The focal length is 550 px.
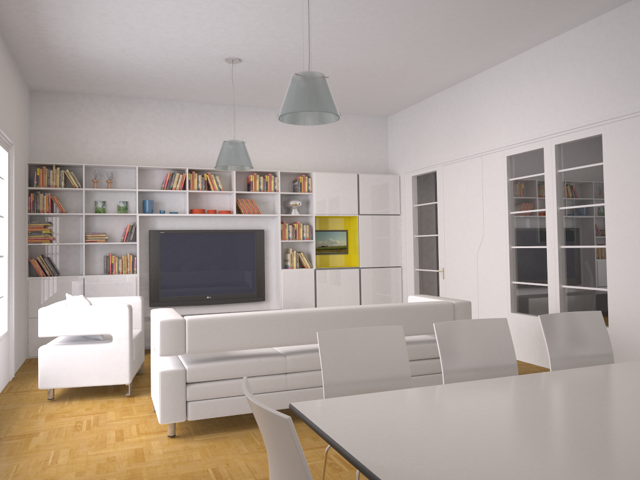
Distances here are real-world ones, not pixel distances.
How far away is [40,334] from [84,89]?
151 inches

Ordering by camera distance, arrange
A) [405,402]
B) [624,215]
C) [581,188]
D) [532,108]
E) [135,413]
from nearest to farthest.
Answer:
[405,402]
[135,413]
[624,215]
[581,188]
[532,108]

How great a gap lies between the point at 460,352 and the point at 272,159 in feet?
19.9

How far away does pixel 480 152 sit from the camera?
6.94 meters

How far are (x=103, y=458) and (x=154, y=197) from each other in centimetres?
478

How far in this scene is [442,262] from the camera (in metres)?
7.78

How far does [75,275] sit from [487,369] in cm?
605

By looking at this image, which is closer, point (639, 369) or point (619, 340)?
point (639, 369)

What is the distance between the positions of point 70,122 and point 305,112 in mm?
4818

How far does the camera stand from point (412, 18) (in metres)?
5.28

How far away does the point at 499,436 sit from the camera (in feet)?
5.85

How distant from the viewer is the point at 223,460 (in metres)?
3.51

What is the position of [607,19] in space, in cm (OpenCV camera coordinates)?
(271, -196, 521)

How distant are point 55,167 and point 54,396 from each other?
11.4 feet

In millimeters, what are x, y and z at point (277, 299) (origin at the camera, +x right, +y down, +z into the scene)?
(-642, 1059, 8306)

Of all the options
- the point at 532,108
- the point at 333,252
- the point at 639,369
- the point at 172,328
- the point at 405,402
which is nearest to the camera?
the point at 405,402

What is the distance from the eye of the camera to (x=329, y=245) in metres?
8.76

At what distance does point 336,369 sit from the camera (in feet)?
8.80

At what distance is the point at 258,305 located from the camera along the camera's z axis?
8329 mm

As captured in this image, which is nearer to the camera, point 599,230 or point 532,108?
point 599,230

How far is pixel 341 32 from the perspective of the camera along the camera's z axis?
5586 millimetres

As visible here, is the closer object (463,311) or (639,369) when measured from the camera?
(639,369)

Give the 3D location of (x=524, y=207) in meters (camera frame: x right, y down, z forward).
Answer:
(2.33, -0.24, 6.33)
